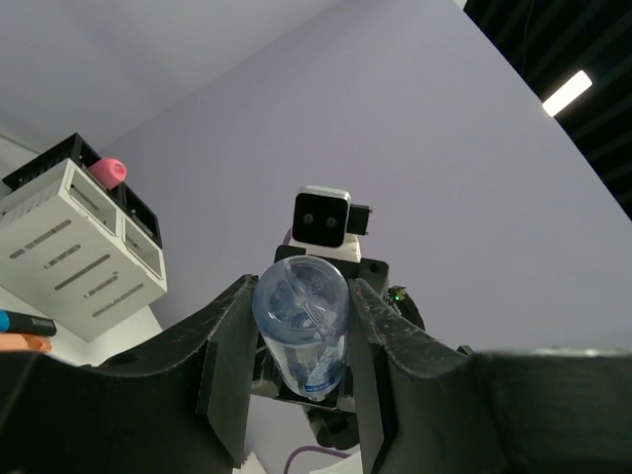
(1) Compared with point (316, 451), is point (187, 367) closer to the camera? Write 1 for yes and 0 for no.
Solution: 1
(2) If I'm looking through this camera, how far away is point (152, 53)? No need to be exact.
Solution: 0.74 m.
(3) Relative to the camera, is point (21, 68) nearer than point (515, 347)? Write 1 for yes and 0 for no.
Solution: 1
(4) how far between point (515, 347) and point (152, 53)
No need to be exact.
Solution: 0.90 m.
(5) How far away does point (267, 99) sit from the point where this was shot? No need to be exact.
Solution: 0.90 m.
